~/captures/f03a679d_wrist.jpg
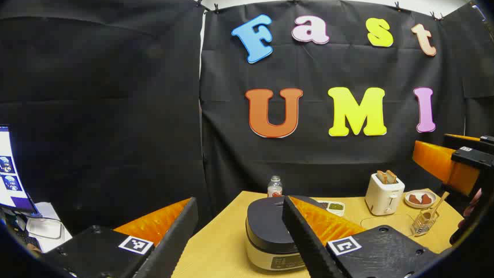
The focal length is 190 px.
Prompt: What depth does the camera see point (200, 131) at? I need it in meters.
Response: 1.052 m.

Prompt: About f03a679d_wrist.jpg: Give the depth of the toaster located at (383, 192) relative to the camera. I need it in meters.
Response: 0.535 m.

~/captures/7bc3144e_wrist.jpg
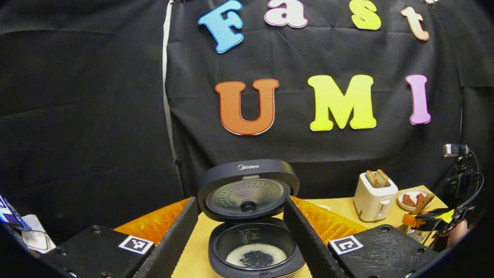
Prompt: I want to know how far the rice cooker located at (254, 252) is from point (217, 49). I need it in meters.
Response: 0.994 m.

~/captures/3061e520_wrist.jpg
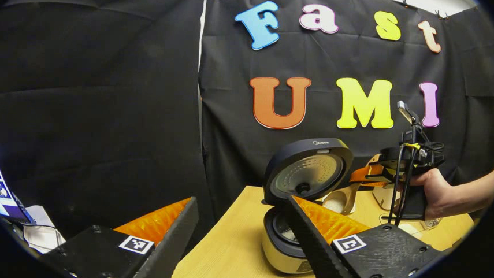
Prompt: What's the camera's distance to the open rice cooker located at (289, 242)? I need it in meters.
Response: 0.317 m.

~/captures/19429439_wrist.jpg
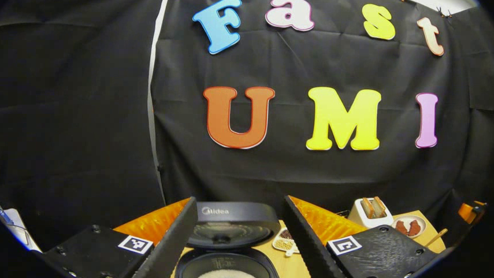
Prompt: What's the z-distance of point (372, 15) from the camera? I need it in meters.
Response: 0.523 m.

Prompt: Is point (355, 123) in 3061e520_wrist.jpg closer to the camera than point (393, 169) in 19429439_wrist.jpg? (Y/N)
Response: N.

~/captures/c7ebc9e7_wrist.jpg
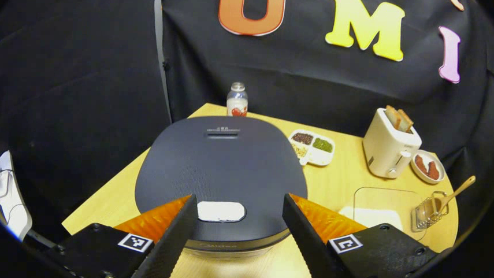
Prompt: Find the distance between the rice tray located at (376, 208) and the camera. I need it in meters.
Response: 0.323 m.

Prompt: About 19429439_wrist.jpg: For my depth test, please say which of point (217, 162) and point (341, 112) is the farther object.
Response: Point (217, 162).

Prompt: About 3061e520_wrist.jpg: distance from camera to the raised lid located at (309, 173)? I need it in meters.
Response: 0.422 m.

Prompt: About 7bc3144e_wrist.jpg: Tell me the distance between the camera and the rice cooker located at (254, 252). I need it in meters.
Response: 0.422 m.

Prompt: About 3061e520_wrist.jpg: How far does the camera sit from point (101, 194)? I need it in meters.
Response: 0.507 m.

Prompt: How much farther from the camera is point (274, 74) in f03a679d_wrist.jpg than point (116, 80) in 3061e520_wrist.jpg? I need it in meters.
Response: 0.435 m.

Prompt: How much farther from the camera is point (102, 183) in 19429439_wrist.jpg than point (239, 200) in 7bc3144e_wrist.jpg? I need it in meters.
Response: 0.188 m.

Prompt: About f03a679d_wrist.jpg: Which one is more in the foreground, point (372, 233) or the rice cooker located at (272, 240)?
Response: Point (372, 233).

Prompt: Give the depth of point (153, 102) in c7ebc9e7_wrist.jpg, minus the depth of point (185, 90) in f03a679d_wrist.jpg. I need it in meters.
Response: -0.123 m.

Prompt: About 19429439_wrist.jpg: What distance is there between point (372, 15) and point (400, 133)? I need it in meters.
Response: 0.648 m.

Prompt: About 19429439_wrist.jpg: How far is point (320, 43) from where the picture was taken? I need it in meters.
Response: 0.646 m.

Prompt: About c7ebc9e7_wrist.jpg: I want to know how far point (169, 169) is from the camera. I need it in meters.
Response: 0.205 m.

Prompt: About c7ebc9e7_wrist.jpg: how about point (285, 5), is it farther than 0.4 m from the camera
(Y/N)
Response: Y.

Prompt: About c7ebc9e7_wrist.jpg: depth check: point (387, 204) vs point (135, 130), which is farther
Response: Point (135, 130).

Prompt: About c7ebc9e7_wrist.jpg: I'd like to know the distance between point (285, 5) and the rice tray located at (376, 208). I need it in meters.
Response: 0.802 m.

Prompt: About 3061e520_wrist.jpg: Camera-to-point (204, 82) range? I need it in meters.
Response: 0.927 m.

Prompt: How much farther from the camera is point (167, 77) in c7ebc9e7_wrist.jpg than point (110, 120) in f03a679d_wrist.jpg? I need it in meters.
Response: 0.198 m.

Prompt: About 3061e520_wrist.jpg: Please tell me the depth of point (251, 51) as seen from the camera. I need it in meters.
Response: 0.892 m.

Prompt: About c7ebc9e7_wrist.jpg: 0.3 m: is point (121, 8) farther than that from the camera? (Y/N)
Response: Y.

